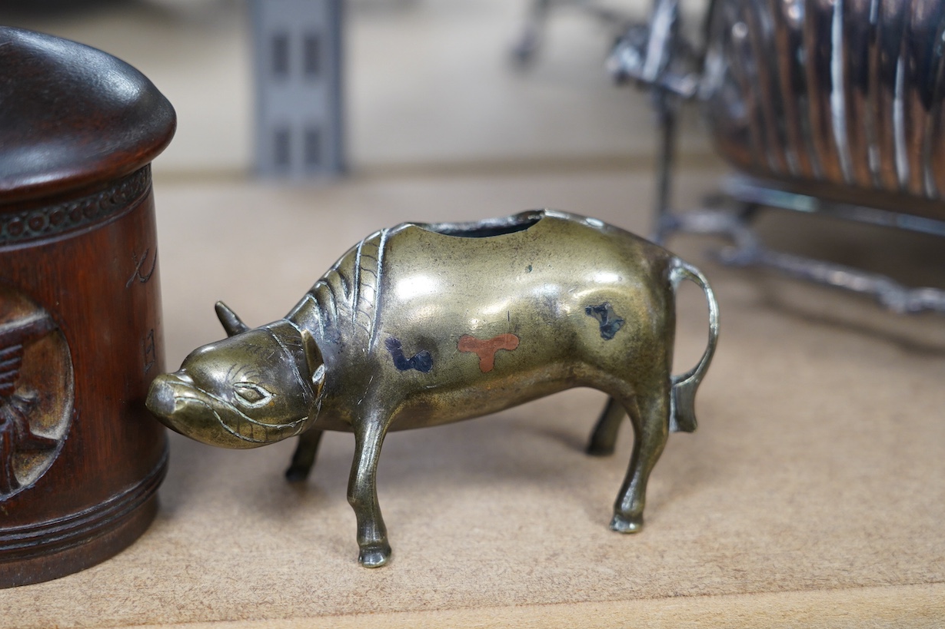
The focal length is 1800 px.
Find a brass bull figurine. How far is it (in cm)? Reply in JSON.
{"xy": [451, 346], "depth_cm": 49.4}
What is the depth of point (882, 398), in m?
0.61
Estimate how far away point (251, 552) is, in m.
0.52
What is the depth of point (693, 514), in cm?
54.3
